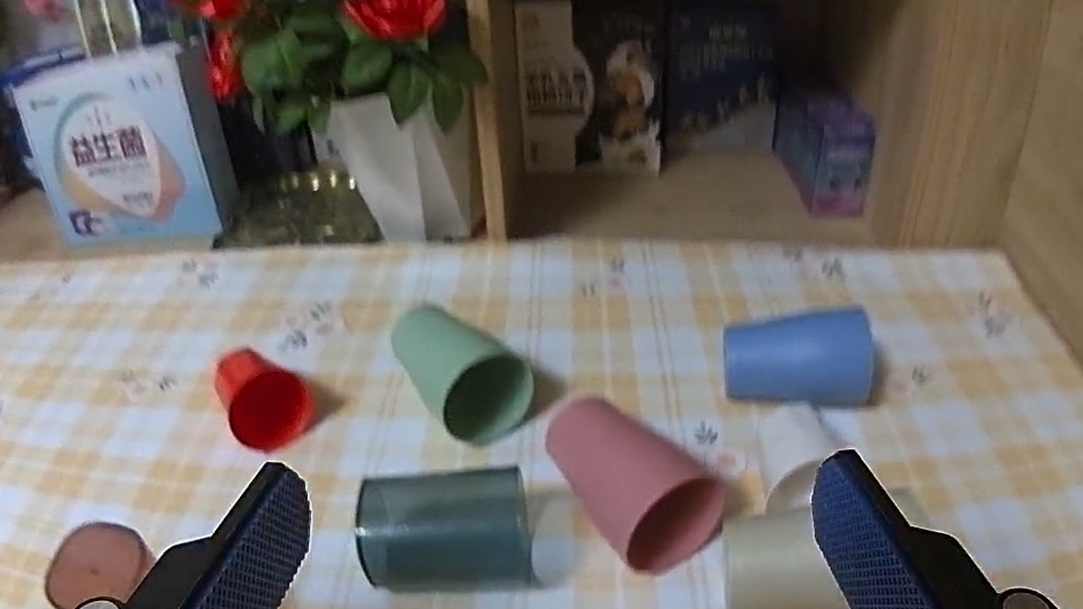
Q: Please check if the pink cup seen at (651,499)'s width goes beyond 5.6 inches. Write 1 for yes and 0 for no.
A: 0
Q: In the real world, how wide is the teal cup seen at (481,387)? Use inches.
A: About 2.5 inches
Q: What's the distance between the teal cup seen at (481,387) and the pink cup seen at (651,499)? Use inches.
A: About 7.3 inches
